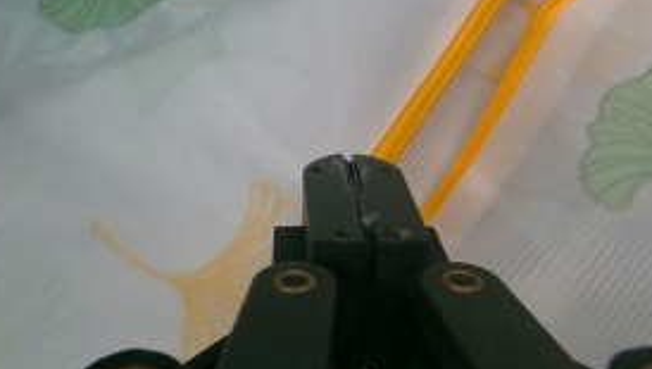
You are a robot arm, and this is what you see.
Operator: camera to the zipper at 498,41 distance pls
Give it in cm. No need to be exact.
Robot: 14cm.
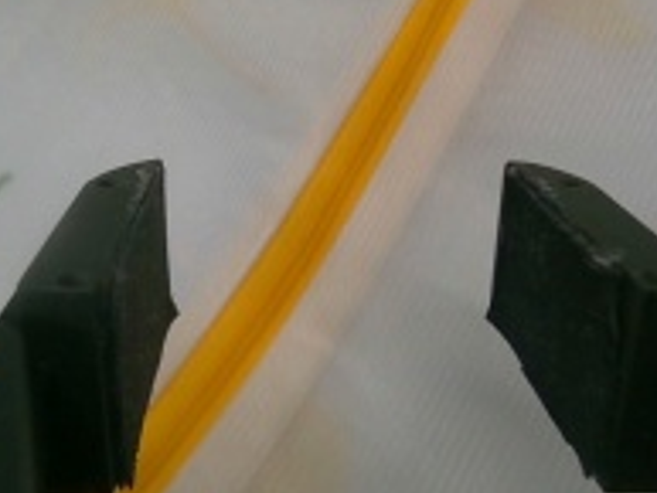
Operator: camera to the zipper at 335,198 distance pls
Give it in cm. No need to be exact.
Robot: 15cm.
